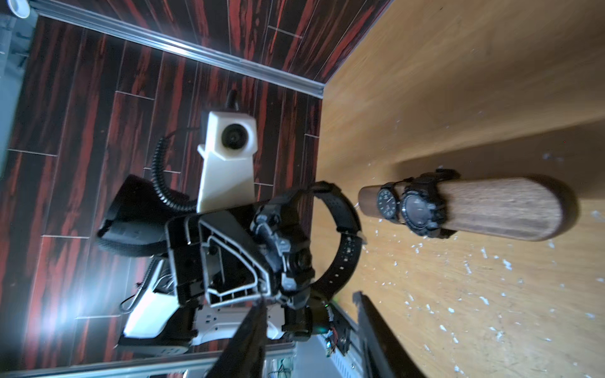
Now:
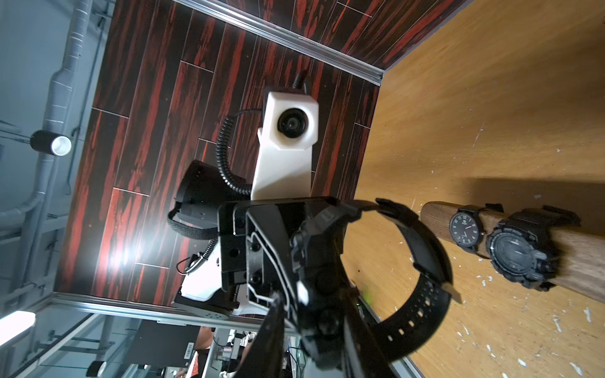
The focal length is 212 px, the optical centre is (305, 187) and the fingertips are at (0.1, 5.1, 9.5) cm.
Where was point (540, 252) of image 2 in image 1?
[431, 204]
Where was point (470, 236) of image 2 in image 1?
[391, 208]
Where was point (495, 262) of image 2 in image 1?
[408, 223]
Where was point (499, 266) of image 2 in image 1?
[411, 226]
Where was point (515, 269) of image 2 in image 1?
[421, 224]
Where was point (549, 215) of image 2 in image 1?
[436, 174]
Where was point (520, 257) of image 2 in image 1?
[421, 213]
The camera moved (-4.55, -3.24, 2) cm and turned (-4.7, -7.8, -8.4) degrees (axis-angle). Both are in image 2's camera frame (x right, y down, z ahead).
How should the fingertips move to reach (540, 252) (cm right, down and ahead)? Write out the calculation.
Same point in image 1: (431, 204)
Lens distortion: small
Corrected for the turn = (431, 204) rotated by (4.7, 7.8, 8.4) degrees = (470, 209)
Shift in x = 470 − 540 = -70 px
Pixels from centre = 470 − 305 = 165 px
Depth = (focal length × move right − pixels from centre × move ahead) / shift = (212 × (-4.55) − 165 × 2) / (-70) = (-964.6 − 330) / (-70) = -1294.6 / (-70) = 18.5 cm
Right of the camera ≈ 20.5 cm
Down from the camera ≈ 5.4 cm
Offset = (right, down, depth) − fingertips = (20.5, 5.4, 18.5) − (0.1, 5.1, 9.5) = (20.4, 0.3, 9.0) cm
Is that point where the fingertips would close? no
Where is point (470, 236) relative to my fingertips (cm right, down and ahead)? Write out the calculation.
Same point in image 1: (391, 208)
Lens distortion: small
Corrected for the turn = (391, 208) rotated by (4.7, 7.8, 8.4) degrees = (423, 207)
Shift in x = 423 − 470 = -47 px
Pixels from centre = 423 − 305 = 118 px
Depth = (focal length × move right − pixels from centre × move ahead) / shift = (212 × (-4.55) − 118 × 2) / (-47) = (-964.6 − 236) / (-47) = -1200.6 / (-47) = 25.5 cm
Right of the camera ≈ 19.8 cm
Down from the camera ≈ 5.5 cm
Offset = (right, down, depth) − fingertips = (19.8, 5.5, 25.5) − (0.1, 5.1, 9.5) = (19.7, 0.4, 16.0) cm
Is that point where the fingertips would close? no
